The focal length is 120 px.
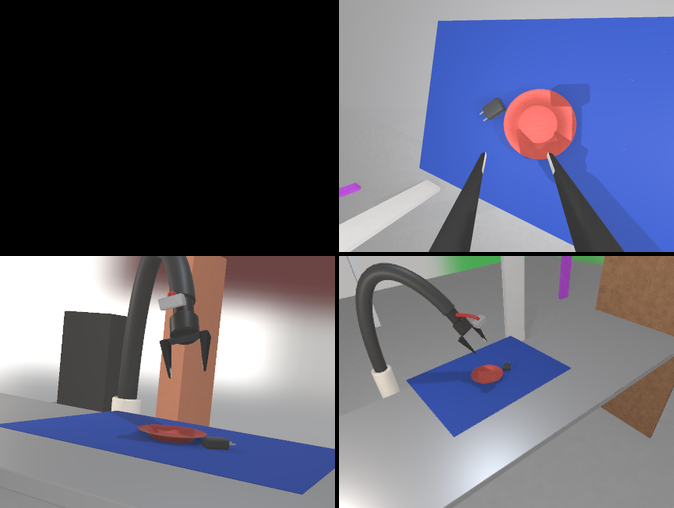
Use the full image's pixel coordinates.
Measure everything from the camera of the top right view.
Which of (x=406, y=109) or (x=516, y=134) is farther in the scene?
(x=406, y=109)

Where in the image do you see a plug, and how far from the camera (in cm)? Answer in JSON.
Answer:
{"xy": [493, 109], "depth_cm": 27.2}

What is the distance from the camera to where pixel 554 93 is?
0.764 ft

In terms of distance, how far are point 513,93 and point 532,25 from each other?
0.479ft

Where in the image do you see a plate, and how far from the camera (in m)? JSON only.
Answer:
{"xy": [539, 124], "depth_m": 0.257}

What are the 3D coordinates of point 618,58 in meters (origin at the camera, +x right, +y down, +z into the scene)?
(0.200, -0.120, 0.210)

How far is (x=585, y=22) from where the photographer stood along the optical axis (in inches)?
8.76

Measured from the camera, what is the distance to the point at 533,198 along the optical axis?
275mm

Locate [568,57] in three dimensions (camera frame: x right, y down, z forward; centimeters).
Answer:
(12.3, -13.6, 23.5)

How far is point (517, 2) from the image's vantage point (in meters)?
0.261

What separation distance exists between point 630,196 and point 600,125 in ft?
0.456

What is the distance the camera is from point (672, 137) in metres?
0.194

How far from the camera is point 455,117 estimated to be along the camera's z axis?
1.090ft

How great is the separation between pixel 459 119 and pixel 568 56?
295mm

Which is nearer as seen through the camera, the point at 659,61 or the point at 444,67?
the point at 659,61

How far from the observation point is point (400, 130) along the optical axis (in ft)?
1.352

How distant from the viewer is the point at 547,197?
265 millimetres

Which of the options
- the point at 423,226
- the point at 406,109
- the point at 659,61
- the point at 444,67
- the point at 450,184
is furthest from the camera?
the point at 423,226

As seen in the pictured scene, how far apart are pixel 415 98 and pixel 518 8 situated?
381mm
